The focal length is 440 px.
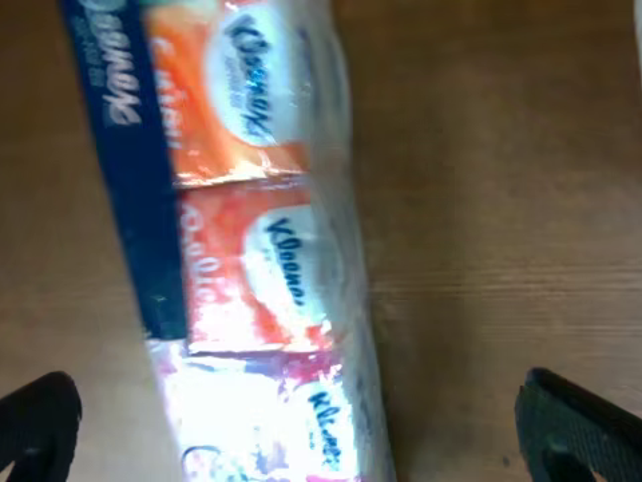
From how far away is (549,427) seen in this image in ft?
0.275

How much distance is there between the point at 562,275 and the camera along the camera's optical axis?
0.508ft

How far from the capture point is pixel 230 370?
141 mm

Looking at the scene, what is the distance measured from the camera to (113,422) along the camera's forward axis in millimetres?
258

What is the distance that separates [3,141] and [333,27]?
7.47 inches

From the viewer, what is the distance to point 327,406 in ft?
0.446

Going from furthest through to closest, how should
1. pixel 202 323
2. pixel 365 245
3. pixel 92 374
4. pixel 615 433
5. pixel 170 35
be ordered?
pixel 92 374 → pixel 365 245 → pixel 202 323 → pixel 170 35 → pixel 615 433

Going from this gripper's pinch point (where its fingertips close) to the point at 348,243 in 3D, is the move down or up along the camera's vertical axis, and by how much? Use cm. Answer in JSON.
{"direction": "up", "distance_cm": 3.3}

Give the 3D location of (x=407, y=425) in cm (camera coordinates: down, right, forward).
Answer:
(8.1, 3.8, 19.1)

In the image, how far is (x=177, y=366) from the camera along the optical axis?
0.485 feet

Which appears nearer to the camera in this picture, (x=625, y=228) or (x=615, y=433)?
(x=615, y=433)

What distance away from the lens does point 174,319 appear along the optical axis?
143 mm

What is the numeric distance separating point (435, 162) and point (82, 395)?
0.246 m

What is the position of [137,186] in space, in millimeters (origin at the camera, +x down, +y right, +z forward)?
(-17, -58, 135)

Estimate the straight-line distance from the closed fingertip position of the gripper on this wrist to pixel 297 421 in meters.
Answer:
0.050

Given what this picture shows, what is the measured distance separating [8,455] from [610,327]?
6.92 inches

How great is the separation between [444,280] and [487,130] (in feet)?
0.187

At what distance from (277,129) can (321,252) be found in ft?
0.119

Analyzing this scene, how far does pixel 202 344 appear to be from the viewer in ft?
0.466

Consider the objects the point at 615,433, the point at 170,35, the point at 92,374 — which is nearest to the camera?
the point at 615,433

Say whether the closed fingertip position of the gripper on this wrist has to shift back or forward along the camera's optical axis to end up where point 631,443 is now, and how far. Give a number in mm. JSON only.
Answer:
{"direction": "back", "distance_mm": 31}

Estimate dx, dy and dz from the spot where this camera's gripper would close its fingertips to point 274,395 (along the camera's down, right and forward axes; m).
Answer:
(0.016, -0.012, 0.043)

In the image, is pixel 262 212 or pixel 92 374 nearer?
pixel 262 212

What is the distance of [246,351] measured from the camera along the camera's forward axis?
13.7 cm

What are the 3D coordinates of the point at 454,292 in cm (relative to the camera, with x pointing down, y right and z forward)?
(2.0, 5.1, 16.9)

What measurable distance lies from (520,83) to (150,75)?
0.116 metres

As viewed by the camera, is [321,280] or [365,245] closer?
[321,280]
